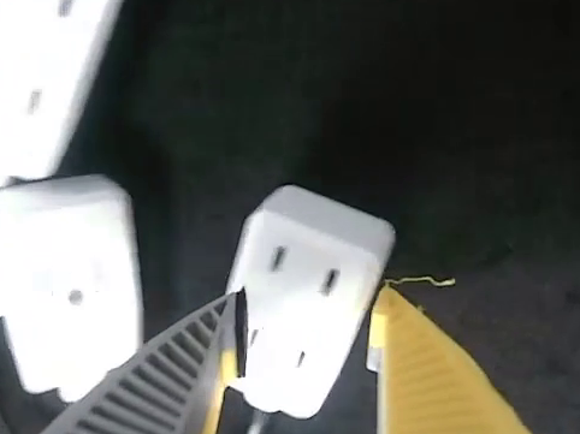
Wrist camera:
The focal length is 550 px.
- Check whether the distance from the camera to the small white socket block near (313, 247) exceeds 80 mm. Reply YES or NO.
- YES
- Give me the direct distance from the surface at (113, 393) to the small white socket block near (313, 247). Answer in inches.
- around 2.0 in
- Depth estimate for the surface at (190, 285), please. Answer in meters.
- around 0.160 m
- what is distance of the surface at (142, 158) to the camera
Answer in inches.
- around 5.9 in
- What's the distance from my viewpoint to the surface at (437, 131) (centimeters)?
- around 12.6 cm
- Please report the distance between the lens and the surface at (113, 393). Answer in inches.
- around 3.6 in
